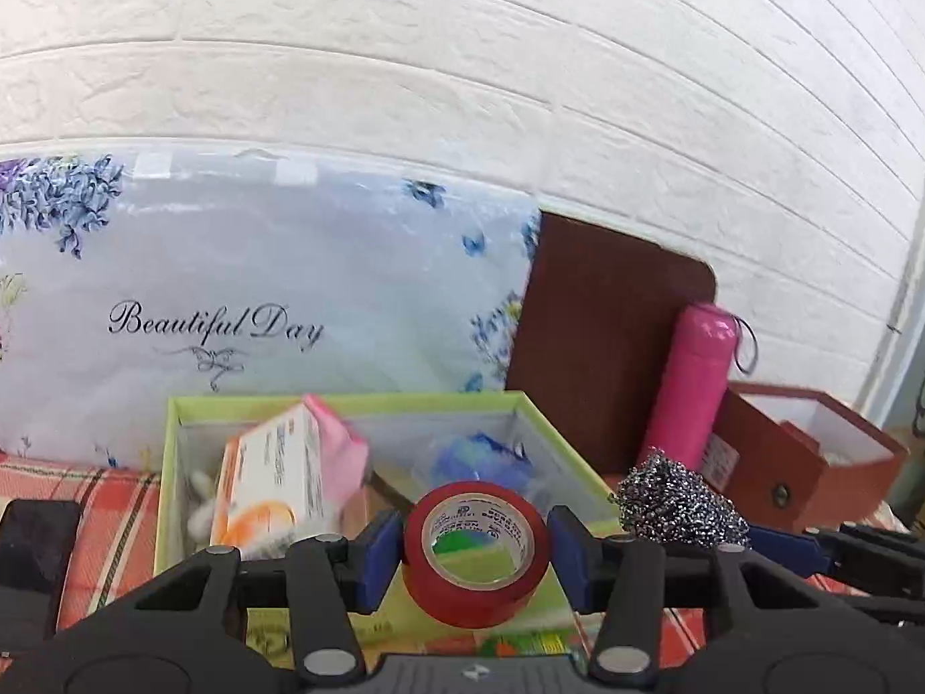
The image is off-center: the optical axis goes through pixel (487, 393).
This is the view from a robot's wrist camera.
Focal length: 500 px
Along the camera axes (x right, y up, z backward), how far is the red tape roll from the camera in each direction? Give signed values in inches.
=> -0.1, -1.3, -5.7
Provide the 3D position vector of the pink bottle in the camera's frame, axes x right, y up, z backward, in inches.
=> 8.3, 2.2, -16.3
